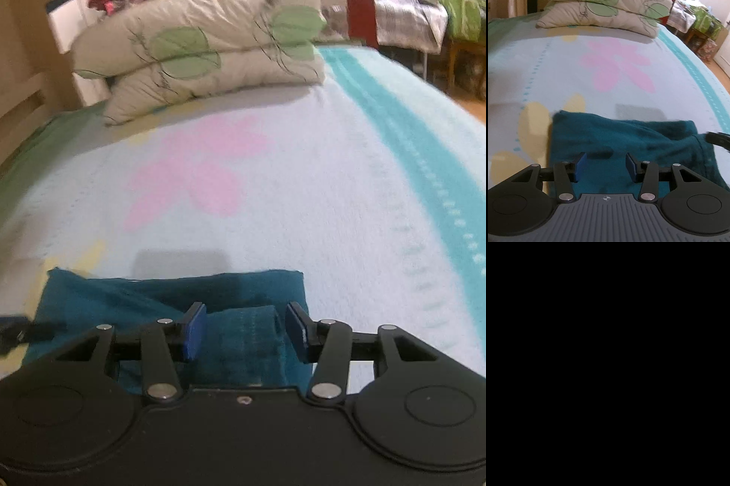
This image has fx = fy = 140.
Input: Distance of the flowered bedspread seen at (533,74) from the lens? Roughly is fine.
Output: ~304 millimetres
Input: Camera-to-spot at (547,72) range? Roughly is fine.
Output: ~316 millimetres
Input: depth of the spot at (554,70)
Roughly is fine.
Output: ~324 millimetres
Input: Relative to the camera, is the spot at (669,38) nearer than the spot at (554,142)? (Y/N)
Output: N
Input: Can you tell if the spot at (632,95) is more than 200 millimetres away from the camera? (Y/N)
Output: Y
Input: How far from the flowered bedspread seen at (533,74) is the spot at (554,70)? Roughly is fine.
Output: ~56 millimetres
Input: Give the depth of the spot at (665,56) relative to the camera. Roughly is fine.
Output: ~498 millimetres
